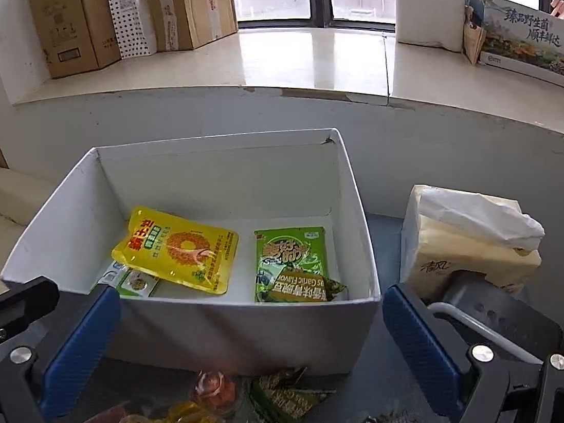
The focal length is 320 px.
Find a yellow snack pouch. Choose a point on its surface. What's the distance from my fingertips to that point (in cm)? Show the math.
Where the fingertips would meet: at (251, 283), depth ~ 12.9 cm
Yellow snack pouch: at (178, 249), depth ~ 32.6 cm
Ahead = object depth - fingertip depth = 32.6 - 12.9 = 19.7 cm
Right of the fingertips ~ -7.6 cm
Down from the fingertips ~ 1.9 cm
Straight-line distance = sqrt(ahead**2 + right**2 + down**2) = sqrt(19.7**2 + (-7.6)**2 + 1.9**2) = 21.2 cm
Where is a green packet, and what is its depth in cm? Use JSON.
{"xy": [285, 398], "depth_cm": 19.3}
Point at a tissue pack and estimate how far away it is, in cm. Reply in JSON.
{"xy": [470, 246], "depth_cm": 21.9}
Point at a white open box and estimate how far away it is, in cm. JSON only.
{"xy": [202, 318], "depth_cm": 18.0}
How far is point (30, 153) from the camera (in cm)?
76.9
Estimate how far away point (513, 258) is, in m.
0.200
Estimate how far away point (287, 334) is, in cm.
18.5
